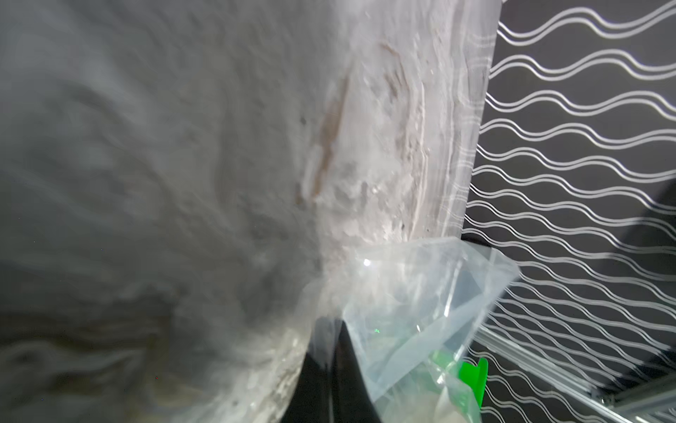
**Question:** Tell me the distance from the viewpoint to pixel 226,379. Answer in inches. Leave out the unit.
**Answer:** 3.2

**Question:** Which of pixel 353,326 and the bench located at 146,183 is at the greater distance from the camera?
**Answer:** pixel 353,326

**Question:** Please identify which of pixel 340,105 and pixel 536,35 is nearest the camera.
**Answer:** pixel 340,105

